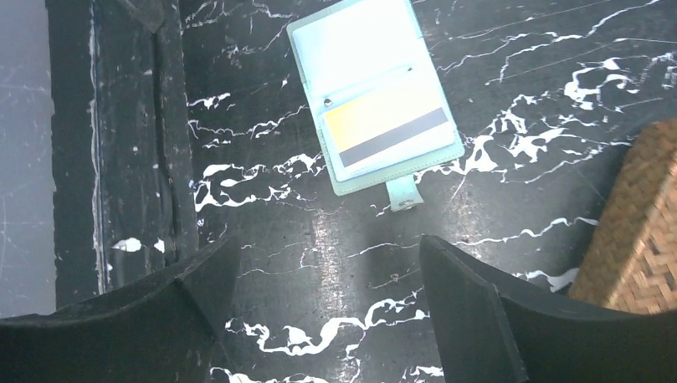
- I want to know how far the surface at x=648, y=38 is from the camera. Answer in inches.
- 10.2 inches
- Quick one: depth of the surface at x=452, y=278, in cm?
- 10.8 centimetres
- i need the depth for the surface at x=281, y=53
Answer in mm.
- 320 millimetres
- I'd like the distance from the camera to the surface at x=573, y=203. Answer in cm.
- 25.5 centimetres
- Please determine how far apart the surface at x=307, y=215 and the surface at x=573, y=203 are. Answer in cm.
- 19.5 centimetres
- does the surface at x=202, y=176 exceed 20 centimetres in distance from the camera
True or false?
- true
